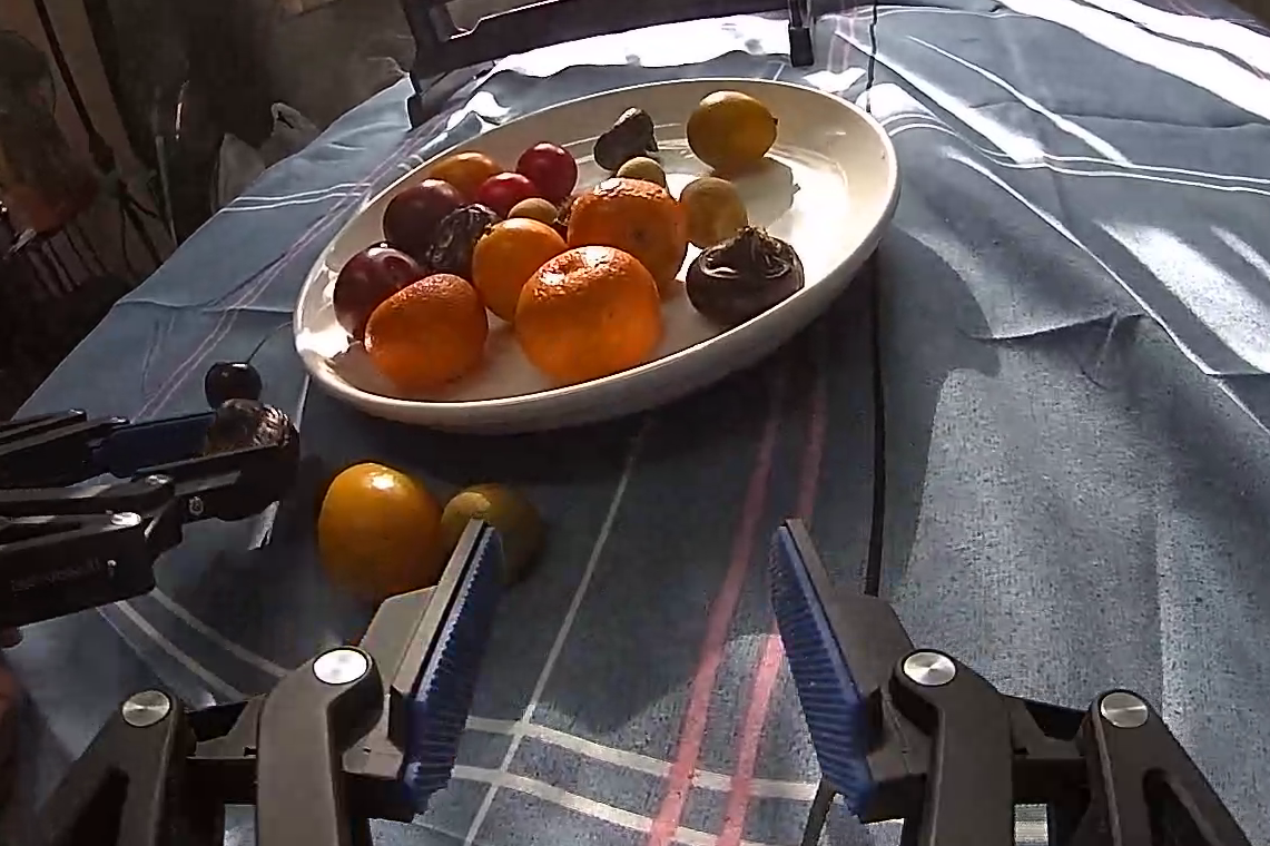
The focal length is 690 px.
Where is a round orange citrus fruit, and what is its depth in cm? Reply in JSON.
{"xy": [513, 246], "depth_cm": 23.5}
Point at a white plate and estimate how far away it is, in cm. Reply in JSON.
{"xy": [829, 186], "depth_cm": 26.7}
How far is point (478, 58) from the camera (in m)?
0.589
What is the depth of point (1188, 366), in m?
0.149
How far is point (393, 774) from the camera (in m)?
0.063
